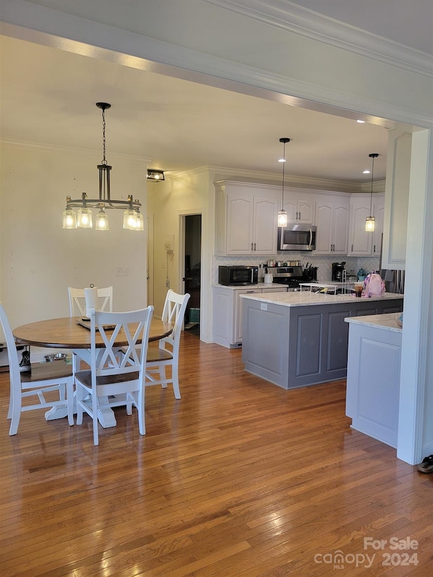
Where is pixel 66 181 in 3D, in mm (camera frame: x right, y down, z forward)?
(-1904, -1359, 5192)

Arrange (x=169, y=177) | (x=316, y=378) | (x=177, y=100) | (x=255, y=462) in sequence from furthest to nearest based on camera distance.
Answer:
(x=169, y=177) > (x=316, y=378) > (x=177, y=100) > (x=255, y=462)

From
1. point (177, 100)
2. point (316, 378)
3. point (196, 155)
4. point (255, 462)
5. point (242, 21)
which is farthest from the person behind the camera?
point (196, 155)

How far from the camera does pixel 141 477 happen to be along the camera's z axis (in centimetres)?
264

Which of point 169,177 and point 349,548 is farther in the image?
point 169,177

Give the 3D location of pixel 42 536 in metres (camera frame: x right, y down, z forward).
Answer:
(-0.89, 1.27, 2.10)

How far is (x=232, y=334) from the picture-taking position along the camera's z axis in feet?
20.0

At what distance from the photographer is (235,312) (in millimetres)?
6035

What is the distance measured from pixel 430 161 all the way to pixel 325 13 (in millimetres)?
1160

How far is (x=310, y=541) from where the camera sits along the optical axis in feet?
6.81

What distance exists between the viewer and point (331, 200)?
7.16 m

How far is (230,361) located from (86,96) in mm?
3509

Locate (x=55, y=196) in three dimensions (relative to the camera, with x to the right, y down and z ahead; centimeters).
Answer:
(-202, -115, 514)

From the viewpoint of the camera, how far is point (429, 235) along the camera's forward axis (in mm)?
2702

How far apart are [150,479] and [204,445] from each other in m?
0.58

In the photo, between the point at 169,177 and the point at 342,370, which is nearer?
the point at 342,370

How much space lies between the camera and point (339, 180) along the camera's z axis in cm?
745

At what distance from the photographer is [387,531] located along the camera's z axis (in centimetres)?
216

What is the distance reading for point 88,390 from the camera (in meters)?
3.11

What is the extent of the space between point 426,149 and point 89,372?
3018 mm

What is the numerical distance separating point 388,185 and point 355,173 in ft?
12.1

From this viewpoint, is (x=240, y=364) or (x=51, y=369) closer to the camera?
(x=51, y=369)

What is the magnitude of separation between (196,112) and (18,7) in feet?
7.74
